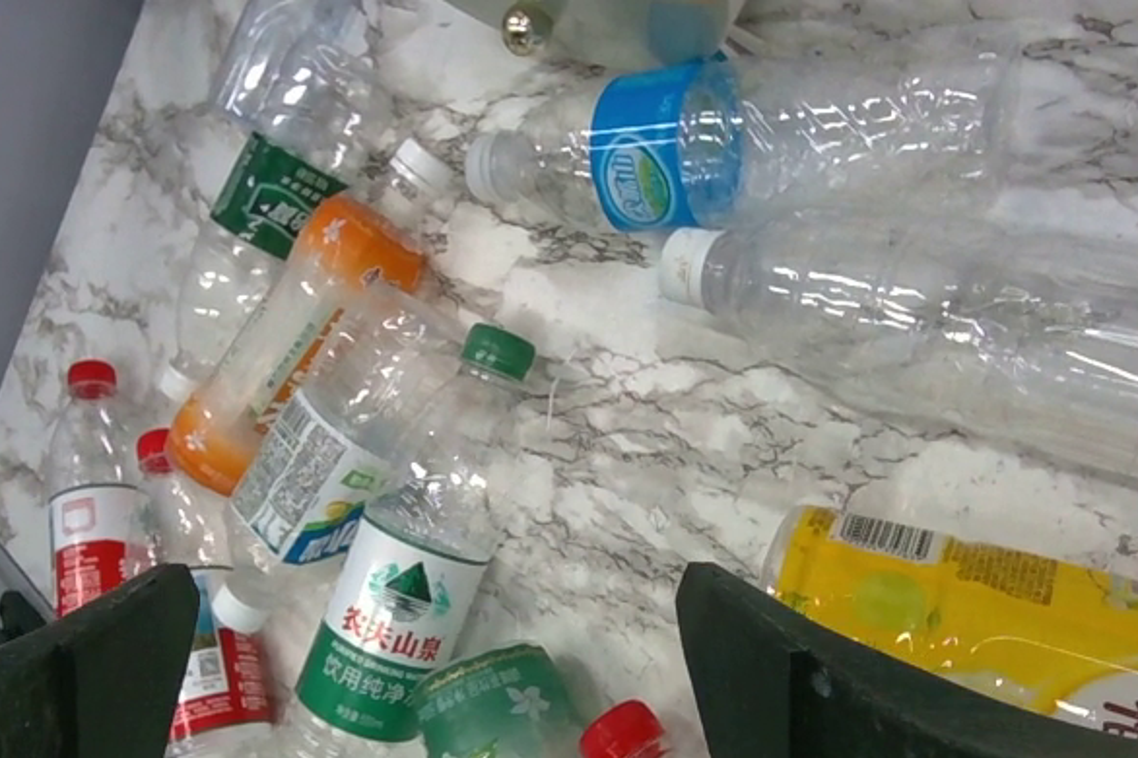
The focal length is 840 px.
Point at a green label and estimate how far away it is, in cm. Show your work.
Pixel: (278, 189)
Edge pixels: (250, 241), (298, 159)
Span in pixels = √((298 - 250)² + (241 - 159)²) = 95 px
Real span ≈ 5.3 cm
Distance = focal length × real span / span in pixels = 840 × 5.3 / 95 = 46.9 cm
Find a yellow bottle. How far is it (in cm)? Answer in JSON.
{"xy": [1107, 652], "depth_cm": 22.0}
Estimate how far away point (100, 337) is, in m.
0.656
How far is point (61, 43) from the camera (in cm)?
70.0
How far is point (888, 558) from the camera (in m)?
0.253
